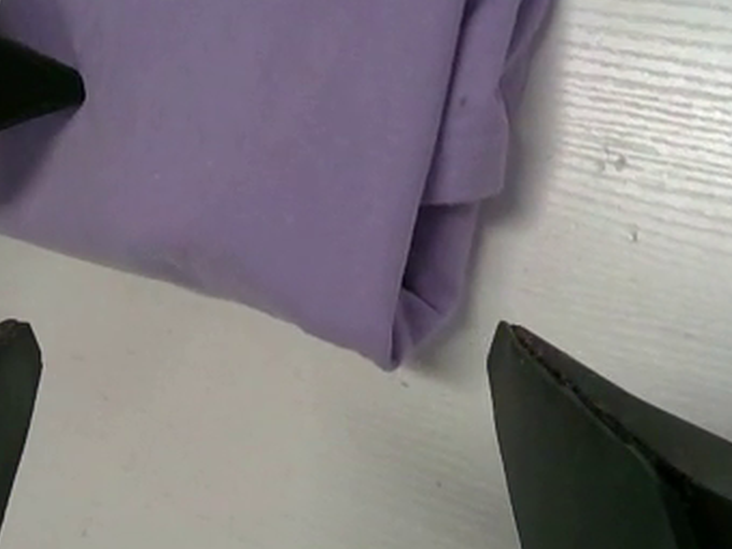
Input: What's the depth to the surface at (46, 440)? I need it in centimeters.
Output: 38.3 cm
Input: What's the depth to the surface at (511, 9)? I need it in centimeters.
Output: 25.3 cm
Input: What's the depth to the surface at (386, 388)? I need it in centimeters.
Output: 30.0 cm
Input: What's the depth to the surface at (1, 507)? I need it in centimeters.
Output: 13.0 cm
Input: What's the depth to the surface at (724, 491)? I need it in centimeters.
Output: 8.1 cm
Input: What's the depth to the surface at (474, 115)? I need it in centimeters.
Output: 25.4 cm
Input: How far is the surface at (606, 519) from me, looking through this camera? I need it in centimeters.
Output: 10.0 cm
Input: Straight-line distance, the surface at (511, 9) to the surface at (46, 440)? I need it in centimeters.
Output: 27.9 cm
